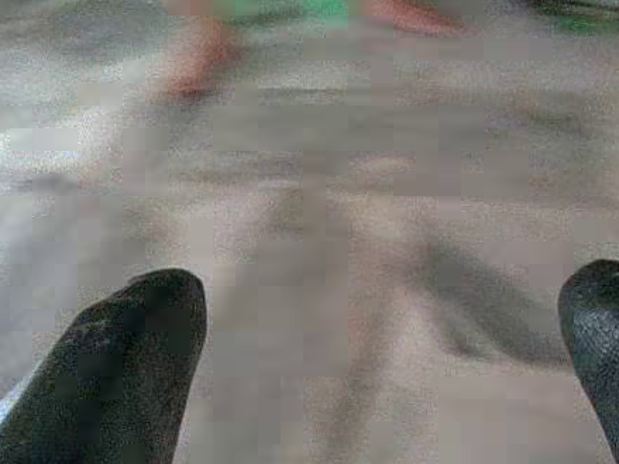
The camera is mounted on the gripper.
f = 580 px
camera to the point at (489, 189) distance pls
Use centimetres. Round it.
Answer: 97cm.
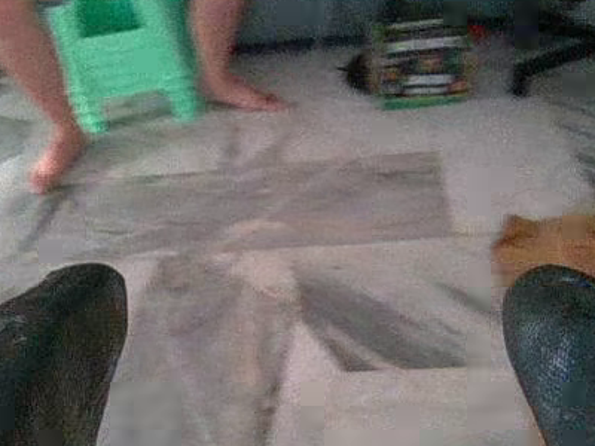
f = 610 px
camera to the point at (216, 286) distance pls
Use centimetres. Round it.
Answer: 112cm.
